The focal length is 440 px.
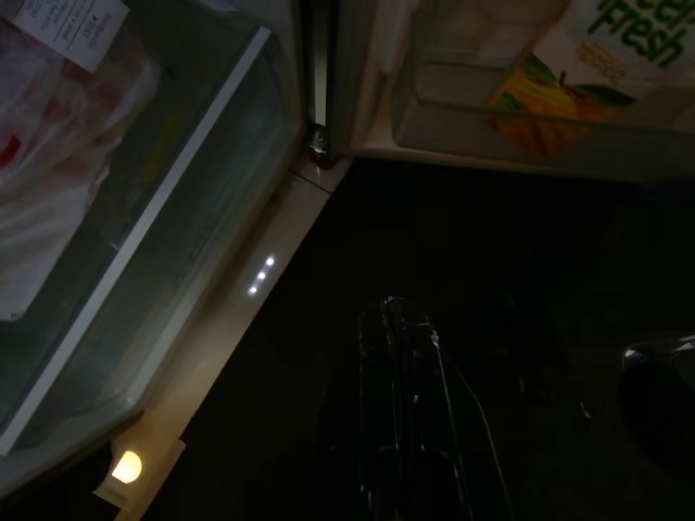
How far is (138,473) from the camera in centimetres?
59.6

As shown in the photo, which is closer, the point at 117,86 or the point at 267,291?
the point at 117,86

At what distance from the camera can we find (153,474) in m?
0.60

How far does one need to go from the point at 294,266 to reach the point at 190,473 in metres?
0.32

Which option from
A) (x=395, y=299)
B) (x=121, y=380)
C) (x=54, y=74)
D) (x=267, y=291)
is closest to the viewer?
(x=395, y=299)

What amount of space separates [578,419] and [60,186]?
0.70 meters

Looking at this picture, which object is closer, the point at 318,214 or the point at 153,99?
the point at 153,99

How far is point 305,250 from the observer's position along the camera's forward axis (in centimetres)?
64.7

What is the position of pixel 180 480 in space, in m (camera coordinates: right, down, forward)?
(-0.230, 0.304, 0.596)

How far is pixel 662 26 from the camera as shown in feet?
0.70

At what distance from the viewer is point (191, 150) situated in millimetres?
376

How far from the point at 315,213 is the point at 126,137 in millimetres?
316

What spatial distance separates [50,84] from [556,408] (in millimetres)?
698

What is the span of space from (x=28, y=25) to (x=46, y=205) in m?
0.12

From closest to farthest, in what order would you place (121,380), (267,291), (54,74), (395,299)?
(395,299) < (54,74) < (121,380) < (267,291)

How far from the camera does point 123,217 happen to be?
1.213 ft

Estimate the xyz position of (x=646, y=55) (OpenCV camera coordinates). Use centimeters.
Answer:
(15.2, -10.2, 22.7)

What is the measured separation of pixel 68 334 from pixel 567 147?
1.368 feet

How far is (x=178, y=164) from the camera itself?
0.37m

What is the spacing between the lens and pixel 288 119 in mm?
561

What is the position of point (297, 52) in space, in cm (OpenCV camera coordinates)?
(-5.2, -19.5, 42.6)

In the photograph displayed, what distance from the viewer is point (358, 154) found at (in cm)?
62.1

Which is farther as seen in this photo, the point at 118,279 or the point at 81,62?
the point at 118,279
